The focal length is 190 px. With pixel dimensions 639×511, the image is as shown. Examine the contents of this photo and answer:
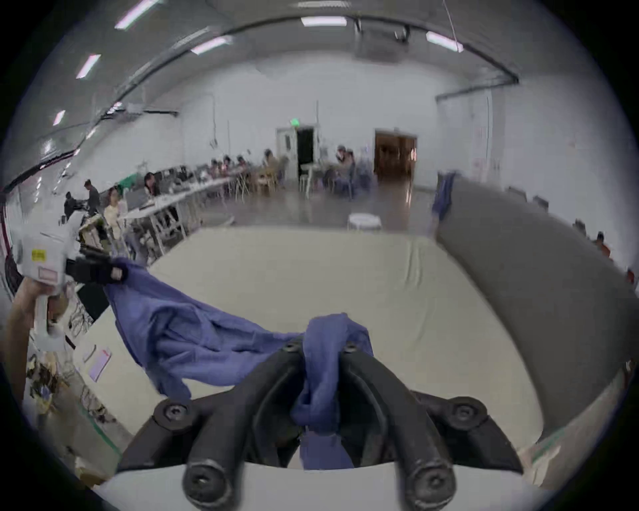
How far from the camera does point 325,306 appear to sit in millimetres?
728

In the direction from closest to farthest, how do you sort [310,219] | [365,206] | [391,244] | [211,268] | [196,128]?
[211,268] → [391,244] → [310,219] → [365,206] → [196,128]

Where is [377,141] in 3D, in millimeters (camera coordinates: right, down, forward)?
(2110, -4123, 5829)

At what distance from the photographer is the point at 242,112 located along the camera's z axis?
5.387 m

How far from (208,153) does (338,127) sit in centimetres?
528.9

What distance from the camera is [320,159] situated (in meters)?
6.157

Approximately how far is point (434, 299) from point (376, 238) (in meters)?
0.640

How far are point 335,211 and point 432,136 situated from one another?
556.0 centimetres

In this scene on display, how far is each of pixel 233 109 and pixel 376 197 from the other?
6285mm

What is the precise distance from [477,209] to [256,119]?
24.437 feet

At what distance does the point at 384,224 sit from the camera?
3.084m

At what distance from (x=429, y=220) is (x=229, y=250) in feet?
12.118

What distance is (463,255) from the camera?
914 millimetres

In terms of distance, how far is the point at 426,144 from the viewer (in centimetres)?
549.3

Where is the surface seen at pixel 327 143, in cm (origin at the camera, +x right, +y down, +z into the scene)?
(28.9, -397.2, 592.6)

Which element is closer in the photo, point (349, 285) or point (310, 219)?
point (349, 285)

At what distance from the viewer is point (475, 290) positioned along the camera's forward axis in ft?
2.475

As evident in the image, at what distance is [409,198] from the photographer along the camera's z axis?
5.028 m

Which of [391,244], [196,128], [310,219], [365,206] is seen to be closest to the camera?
[391,244]

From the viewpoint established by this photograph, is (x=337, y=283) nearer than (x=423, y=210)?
Yes

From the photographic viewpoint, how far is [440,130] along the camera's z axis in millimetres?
5113

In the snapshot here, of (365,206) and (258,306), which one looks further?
(365,206)

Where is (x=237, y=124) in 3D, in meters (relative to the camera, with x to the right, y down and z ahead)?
(-3.118, -5.001, 5.627)
